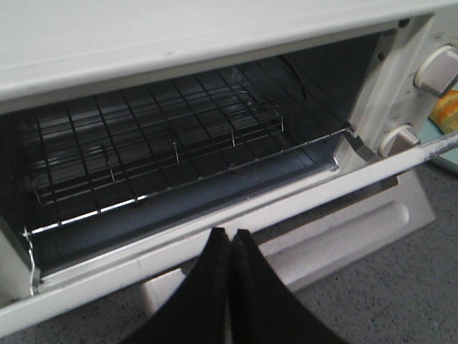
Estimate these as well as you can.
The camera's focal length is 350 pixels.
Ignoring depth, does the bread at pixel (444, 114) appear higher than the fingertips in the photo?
Yes.

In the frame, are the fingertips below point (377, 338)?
No.

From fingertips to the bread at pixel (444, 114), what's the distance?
From the end effector fingertips to the bread at pixel (444, 114) it is 37.2 cm.

